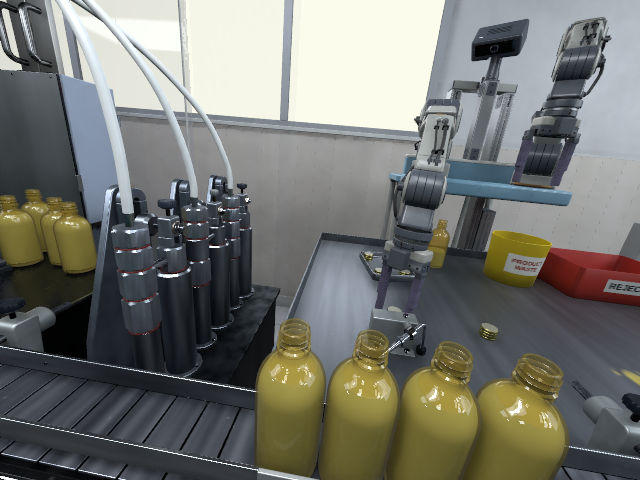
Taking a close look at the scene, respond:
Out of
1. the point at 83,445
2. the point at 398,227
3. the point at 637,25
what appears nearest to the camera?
the point at 83,445

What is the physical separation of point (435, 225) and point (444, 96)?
0.803m

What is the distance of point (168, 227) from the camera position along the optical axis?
38.5cm

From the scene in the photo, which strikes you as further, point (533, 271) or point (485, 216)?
point (485, 216)

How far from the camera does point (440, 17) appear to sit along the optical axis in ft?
4.709

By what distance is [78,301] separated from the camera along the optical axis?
1.516ft

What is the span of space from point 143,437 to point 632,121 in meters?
2.493

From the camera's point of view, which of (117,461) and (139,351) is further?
(139,351)

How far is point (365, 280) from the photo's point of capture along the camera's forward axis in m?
0.675

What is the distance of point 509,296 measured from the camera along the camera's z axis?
0.662m

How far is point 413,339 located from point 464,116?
1669 mm

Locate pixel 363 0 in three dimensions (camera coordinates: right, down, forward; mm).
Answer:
(247, -1360, 1453)

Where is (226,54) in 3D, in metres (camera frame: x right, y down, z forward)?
(-0.590, -1.171, 1.616)

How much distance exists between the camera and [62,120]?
74.1 cm

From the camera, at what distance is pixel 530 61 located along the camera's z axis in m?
1.453

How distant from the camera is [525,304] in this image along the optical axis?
62.9 cm

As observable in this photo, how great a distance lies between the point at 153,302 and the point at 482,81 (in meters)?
1.267

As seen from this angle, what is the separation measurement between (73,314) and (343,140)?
1571 mm

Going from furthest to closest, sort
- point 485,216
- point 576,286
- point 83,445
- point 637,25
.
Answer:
point 637,25
point 485,216
point 576,286
point 83,445

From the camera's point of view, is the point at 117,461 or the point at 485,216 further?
the point at 485,216

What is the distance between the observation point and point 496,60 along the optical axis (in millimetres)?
920

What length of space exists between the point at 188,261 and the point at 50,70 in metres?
1.210

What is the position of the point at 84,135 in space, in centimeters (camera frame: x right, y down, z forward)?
(-72.2, -32.0, 78.5)
